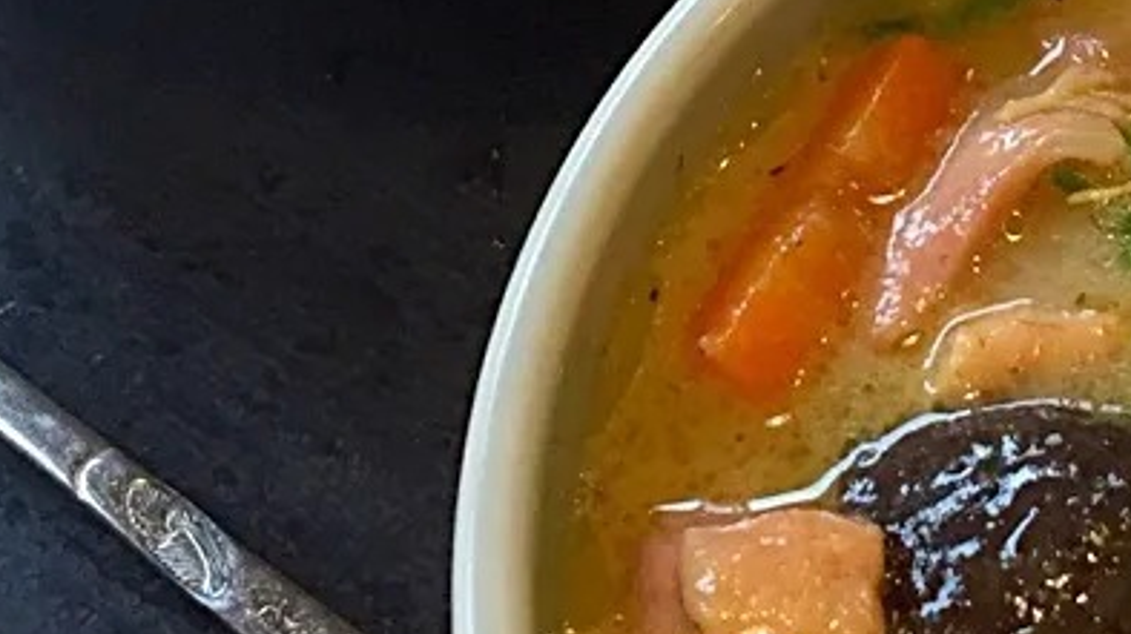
Based on the photo, the length of the carrot slice at <828, 219> is estimated at 31 mm.
From the carrot slice at <828, 219> to the spoon handle at <142, 509> it is 82 mm.
